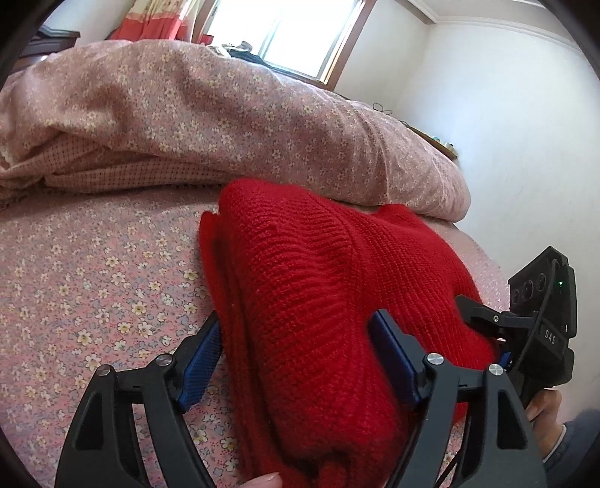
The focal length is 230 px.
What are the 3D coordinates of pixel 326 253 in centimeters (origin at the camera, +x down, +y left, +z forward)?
(0.1, -1.3, 11.6)

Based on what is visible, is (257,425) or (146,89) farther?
(146,89)

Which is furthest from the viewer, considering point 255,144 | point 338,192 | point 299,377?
point 338,192

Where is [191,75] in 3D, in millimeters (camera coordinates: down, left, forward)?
(-187, 115, 172)

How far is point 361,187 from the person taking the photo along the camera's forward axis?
0.36 metres

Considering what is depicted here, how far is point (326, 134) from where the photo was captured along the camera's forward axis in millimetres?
274

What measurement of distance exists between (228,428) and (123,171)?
25.6 centimetres

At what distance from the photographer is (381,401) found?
0.07 meters

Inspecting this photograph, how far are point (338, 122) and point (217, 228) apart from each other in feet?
0.75

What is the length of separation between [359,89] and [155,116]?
2632 millimetres

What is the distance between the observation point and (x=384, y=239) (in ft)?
0.47

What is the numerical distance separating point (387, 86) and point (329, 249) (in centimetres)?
287.4

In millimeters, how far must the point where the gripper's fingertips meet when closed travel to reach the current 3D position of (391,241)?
74

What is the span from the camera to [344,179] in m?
0.33

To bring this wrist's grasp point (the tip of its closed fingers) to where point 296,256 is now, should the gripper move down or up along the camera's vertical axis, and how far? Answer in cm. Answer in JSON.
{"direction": "up", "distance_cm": 3.3}

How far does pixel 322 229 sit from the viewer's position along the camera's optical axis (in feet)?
0.41

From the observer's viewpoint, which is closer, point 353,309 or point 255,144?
point 353,309

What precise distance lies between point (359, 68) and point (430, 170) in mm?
2315

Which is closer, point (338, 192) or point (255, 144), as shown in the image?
point (255, 144)

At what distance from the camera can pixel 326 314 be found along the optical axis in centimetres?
8.8

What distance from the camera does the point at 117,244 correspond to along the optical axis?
0.15 meters

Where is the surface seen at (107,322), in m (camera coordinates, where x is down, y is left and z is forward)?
(0.047, 0.126, 0.106)

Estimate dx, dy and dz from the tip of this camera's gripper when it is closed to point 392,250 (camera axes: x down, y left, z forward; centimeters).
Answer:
(-3.5, -5.8, 0.6)

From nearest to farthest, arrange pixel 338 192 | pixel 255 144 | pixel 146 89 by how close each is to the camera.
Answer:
pixel 146 89, pixel 255 144, pixel 338 192

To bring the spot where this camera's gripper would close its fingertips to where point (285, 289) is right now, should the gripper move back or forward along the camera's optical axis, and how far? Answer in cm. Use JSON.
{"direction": "back", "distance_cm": 4.0}

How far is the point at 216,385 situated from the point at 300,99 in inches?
11.86

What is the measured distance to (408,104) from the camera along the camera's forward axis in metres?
1.96
